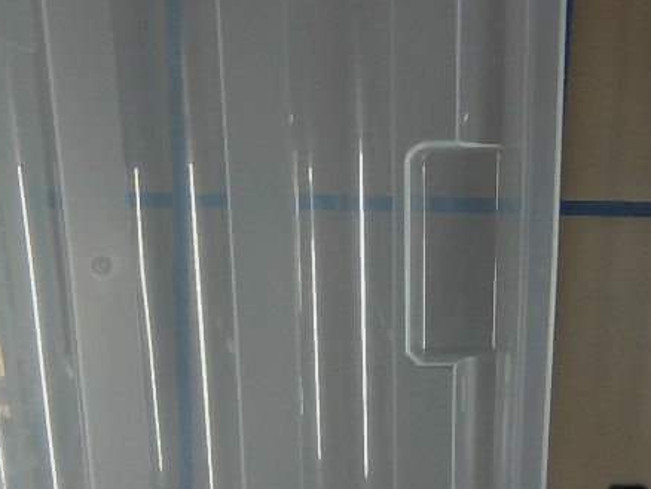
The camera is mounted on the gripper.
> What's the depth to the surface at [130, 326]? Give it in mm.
456 millimetres
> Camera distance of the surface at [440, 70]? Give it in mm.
430 millimetres
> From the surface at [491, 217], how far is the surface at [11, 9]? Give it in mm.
319 millimetres
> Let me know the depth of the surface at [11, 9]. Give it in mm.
415 millimetres
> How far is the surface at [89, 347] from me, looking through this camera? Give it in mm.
458 millimetres
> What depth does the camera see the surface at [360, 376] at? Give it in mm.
466 millimetres
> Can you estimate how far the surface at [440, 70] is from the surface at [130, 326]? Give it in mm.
258 millimetres
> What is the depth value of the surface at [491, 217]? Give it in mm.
448 millimetres
